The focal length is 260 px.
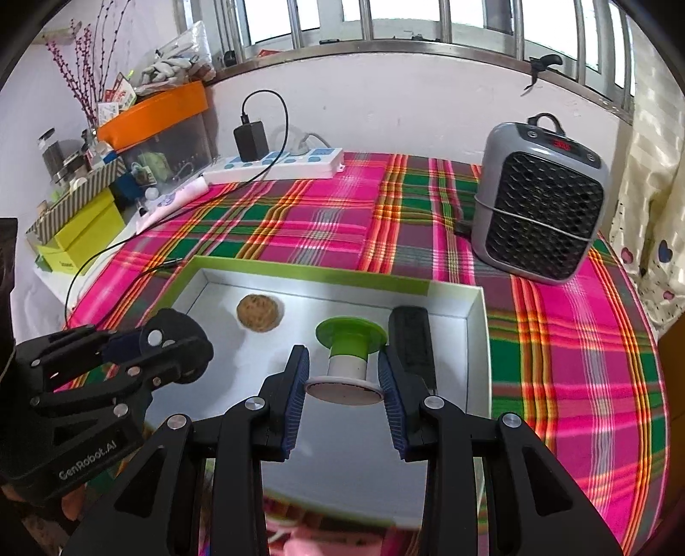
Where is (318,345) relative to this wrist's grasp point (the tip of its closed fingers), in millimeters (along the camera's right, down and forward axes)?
(-17, 5, 54)

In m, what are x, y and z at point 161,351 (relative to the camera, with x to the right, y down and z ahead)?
(-0.092, 0.033, 0.109)

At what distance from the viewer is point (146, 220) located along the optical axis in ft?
1.112

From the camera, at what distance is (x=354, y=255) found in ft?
0.799

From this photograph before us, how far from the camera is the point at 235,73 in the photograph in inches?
15.65

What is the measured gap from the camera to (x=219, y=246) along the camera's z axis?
0.278m

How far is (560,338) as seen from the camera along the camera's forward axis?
158 mm

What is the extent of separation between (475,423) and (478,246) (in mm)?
179

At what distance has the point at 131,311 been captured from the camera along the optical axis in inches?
8.85

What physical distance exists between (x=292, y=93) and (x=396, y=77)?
208mm

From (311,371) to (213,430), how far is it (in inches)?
4.11

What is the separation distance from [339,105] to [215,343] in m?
0.465

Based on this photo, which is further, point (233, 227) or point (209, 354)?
point (233, 227)

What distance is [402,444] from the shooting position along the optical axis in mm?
68

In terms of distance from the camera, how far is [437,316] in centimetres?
18.7

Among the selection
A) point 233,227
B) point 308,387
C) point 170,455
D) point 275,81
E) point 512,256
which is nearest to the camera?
point 170,455

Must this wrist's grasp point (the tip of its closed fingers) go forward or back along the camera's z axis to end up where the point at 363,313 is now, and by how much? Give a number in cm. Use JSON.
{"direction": "forward", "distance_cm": 6.7}

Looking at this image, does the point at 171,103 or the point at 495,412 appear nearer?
the point at 495,412

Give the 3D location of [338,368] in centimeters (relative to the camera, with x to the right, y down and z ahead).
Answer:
(-0.1, 3.3, 10.4)

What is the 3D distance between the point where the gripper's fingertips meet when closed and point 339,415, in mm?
47

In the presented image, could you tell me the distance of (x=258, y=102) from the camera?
0.443 m

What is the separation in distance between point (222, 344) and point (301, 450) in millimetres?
103

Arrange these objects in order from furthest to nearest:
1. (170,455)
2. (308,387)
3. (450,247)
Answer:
(450,247)
(308,387)
(170,455)

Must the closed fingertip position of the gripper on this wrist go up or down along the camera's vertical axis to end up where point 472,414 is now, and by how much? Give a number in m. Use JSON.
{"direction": "down", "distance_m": 0.038}

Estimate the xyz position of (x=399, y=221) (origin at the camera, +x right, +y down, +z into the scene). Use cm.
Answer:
(6.3, -7.1, 27.6)

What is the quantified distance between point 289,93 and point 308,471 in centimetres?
58.2

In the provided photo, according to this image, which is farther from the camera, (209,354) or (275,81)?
(275,81)
